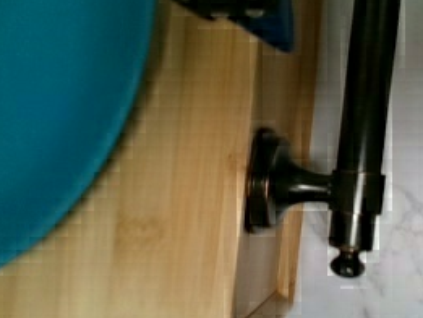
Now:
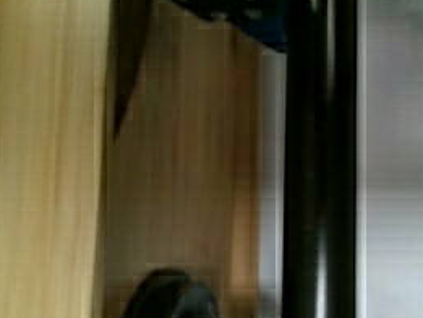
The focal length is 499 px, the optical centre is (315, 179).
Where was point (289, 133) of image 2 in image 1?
[352, 47]
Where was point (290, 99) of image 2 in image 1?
[356, 24]
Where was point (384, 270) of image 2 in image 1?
[399, 152]
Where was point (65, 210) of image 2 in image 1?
[236, 80]
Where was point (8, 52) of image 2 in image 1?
out of view
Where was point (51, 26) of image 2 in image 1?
out of view
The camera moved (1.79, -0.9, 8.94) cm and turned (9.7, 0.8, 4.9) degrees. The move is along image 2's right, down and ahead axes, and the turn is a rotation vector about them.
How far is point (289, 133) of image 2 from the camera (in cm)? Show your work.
In image 1: (352, 47)
Lens distortion: small
With the camera's turn undone = (352, 47) rotated by (-9.7, -0.8, -4.9) degrees = (336, 132)
Parallax in x = 336 - 289 = 47 px
Pixels from centre = 336 - 315 = 21 px
Depth = (focal length * move right - pixels from centre * move ahead) / parallax = (499 * 1.79 - 21 * 8.94) / 47 = (893.21 - 187.74) / 47 = 705.47 / 47 = 15.0 cm
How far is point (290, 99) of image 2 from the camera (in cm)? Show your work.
In image 1: (356, 24)
Lens distortion: small
With the camera's turn undone = (356, 24) rotated by (-9.7, -0.8, -4.9) degrees = (338, 110)
Parallax in x = 338 - 290 = 48 px
Pixels from centre = 338 - 315 = 23 px
Depth = (focal length * move right - pixels from centre * move ahead) / parallax = (499 * 1.79 - 23 * 8.94) / 48 = (893.21 - 205.62) / 48 = 687.59 / 48 = 14.3 cm
